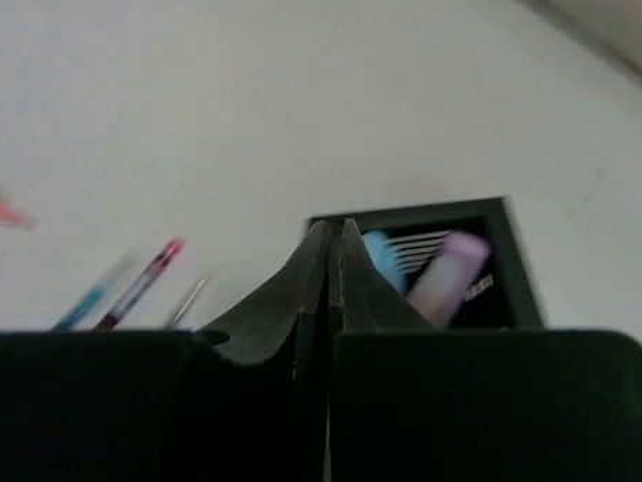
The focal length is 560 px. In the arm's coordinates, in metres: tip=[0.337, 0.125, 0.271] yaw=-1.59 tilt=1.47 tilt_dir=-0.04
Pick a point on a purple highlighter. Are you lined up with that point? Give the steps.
Purple highlighter: at (439, 293)
Spot straight below the gripper: (281, 403)
Gap right in the picture ~ 0.065 m
Gap up in the picture ~ 0.028 m
Picture right, in the arm's axes = (cos(yaw), sin(yaw)) = (cos(-1.59), sin(-1.59)) = (-0.019, -1.000)
Picture up, in the arm's axes = (-sin(yaw), cos(yaw)) = (1.000, -0.019)
Move = gap right * picture right + gap up * picture up = 0.065 * (-0.019, -1.000) + 0.028 * (1.000, -0.019) = (0.027, -0.066) m
Goal = tip + move = (0.337, 0.125) + (0.027, -0.066) = (0.364, 0.059) m
Length of the move = sqrt(0.027**2 + (-0.066)**2) = 0.071 m
Lined up (within 0.02 m)? 0.071 >= 0.02, so no
